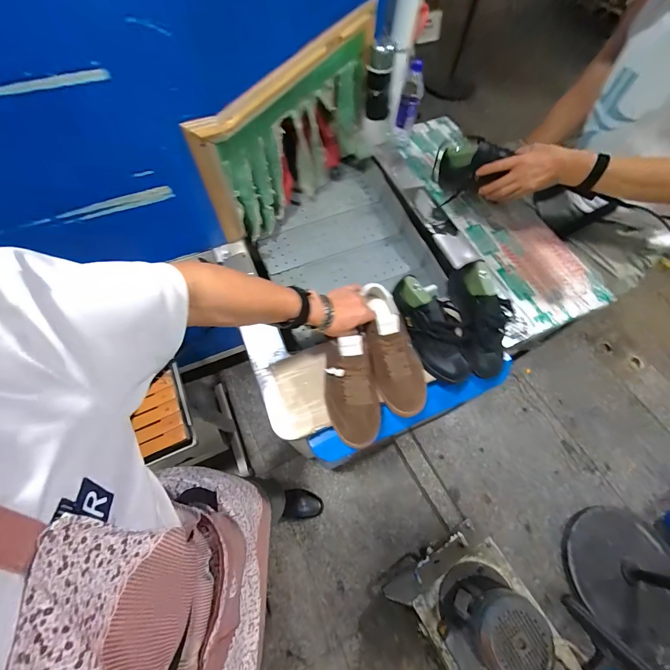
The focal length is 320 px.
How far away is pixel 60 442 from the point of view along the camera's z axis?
21.0cm

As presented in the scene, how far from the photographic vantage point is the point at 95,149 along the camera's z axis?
50.1cm

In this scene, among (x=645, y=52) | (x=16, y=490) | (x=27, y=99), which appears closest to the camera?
(x=16, y=490)

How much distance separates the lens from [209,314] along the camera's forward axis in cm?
38.4

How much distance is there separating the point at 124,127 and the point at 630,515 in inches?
74.26

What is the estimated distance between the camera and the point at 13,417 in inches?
7.40

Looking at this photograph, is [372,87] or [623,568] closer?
[372,87]

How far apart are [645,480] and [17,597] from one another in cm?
179.3

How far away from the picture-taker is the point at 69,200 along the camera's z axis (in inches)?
22.01

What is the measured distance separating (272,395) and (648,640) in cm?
156.3

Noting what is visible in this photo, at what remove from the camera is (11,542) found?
0.17 m

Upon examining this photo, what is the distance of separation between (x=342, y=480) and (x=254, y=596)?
696 millimetres

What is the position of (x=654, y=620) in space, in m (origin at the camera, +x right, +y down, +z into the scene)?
(1.111, 0.991, 1.095)

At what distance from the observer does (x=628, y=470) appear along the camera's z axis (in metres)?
1.26

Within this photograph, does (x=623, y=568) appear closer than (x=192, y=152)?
No

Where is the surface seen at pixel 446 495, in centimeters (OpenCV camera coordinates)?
(43.1, 62.0, 122.0)

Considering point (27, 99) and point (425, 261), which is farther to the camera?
point (425, 261)

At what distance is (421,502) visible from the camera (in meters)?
1.19

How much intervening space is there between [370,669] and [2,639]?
1.28 m

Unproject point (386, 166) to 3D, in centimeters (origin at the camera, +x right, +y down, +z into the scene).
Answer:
(14.0, -46.1, 86.4)

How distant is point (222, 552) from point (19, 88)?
0.67 metres

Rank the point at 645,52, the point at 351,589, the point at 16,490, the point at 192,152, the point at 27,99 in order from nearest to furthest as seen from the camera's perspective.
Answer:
the point at 16,490 → the point at 27,99 → the point at 192,152 → the point at 645,52 → the point at 351,589

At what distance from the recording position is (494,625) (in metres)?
0.71
